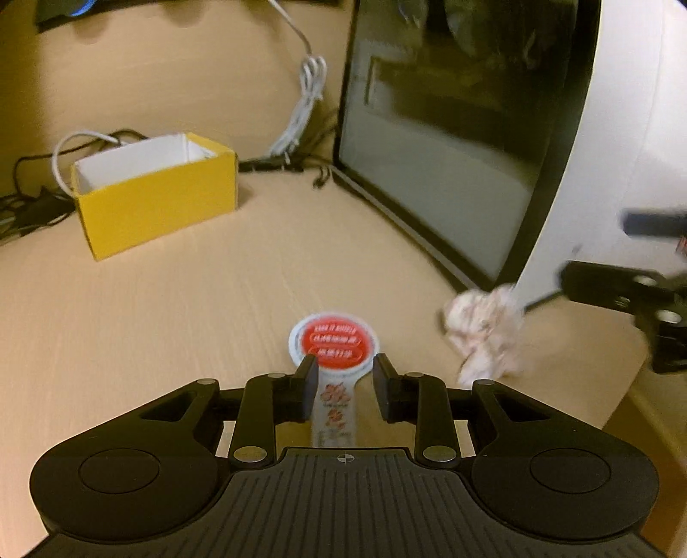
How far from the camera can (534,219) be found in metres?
0.21

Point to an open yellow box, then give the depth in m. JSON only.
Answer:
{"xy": [155, 198], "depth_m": 0.273}

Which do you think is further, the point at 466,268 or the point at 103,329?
the point at 466,268

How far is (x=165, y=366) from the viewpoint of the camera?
191 millimetres

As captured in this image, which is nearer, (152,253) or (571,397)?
(571,397)

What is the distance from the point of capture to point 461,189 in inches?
10.71

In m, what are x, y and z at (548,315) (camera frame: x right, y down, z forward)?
(0.216, 0.031, 0.290)

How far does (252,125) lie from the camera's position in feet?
1.43

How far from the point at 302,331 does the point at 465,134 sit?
21.7 centimetres

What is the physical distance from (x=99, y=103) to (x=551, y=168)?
51.5cm

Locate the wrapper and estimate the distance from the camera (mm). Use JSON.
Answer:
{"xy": [485, 331], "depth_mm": 220}

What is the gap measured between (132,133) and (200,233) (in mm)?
213

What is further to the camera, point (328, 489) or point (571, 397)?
point (571, 397)

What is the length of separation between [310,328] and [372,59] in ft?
1.10

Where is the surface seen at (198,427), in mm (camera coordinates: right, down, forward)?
(-36, 35, 69)

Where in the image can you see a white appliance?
[614,129]

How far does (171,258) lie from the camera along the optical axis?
11.22 inches

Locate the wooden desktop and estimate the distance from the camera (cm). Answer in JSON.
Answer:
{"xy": [172, 309], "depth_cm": 23.3}

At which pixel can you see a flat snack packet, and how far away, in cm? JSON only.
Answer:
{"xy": [335, 344], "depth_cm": 21.8}

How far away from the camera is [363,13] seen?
31.3cm

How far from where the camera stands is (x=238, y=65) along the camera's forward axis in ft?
1.20

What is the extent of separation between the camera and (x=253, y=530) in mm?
39
